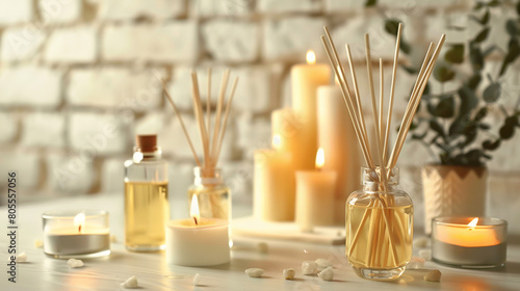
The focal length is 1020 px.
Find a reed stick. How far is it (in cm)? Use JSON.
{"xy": [391, 95], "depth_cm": 102.4}
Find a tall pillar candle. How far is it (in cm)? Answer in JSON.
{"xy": [338, 146], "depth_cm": 126.7}
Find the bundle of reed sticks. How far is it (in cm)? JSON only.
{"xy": [382, 142], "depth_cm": 102.6}
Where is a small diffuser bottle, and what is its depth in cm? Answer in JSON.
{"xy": [146, 196], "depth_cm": 115.1}
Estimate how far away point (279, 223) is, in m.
1.278
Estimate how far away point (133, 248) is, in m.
1.151
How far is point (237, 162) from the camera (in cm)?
153.5
